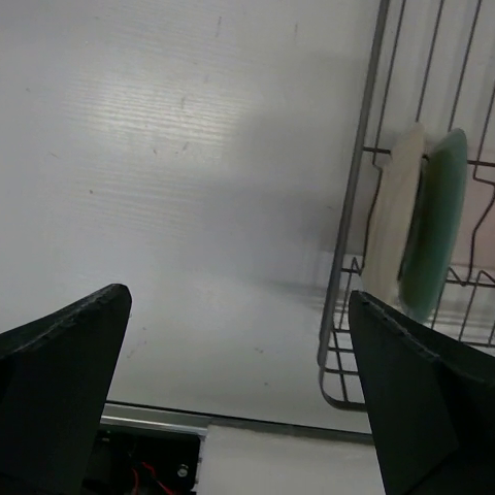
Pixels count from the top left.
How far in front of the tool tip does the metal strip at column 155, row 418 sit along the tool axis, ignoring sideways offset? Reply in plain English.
Only counting the approach direction, the metal strip at column 155, row 418 is forward of the fingertip plane by 5.4 centimeters.
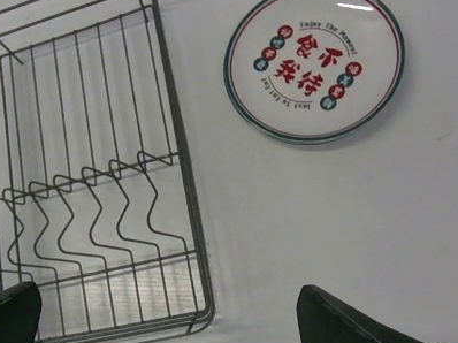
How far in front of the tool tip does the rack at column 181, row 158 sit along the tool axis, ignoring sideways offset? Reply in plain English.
Only counting the approach direction, the rack at column 181, row 158 is forward of the fingertip plane by 31.0 centimeters.
